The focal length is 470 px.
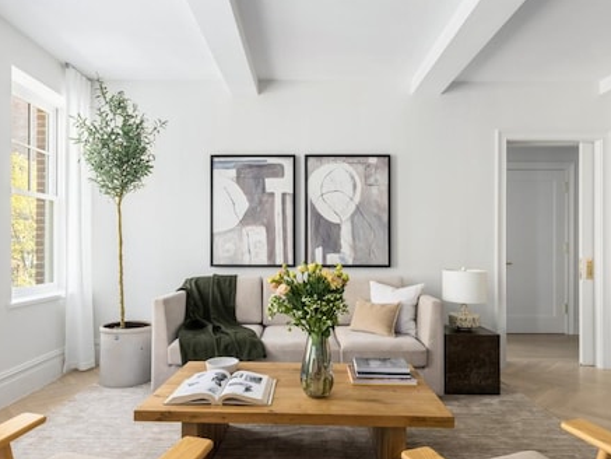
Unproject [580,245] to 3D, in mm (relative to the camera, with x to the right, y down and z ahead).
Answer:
(2592, 155, 4475)

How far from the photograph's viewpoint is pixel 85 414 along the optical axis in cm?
303

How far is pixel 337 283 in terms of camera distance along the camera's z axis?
2137 mm

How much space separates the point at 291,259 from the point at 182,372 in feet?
6.28

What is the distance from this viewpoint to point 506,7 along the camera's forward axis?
2805 millimetres

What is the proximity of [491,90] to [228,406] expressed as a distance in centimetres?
379

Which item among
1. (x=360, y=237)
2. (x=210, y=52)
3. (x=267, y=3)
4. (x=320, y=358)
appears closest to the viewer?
(x=320, y=358)

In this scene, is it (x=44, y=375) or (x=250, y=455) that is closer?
(x=250, y=455)

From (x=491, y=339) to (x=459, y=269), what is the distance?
88cm

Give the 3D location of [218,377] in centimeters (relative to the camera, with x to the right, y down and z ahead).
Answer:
(-44, 74, 234)

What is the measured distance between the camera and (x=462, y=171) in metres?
4.43

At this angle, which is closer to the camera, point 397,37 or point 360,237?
point 397,37

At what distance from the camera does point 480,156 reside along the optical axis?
14.6 ft

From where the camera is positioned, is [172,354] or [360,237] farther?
[360,237]

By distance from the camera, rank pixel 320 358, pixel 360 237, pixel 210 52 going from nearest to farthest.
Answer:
pixel 320 358, pixel 210 52, pixel 360 237

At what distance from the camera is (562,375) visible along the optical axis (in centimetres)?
410

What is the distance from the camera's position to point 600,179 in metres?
4.41

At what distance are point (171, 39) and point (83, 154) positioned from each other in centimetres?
120

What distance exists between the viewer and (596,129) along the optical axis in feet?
14.5

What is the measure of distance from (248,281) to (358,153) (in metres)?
1.56

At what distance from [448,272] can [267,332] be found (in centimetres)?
156

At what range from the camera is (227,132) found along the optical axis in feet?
14.6

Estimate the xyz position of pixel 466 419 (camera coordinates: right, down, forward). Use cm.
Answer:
(103, 122, 301)
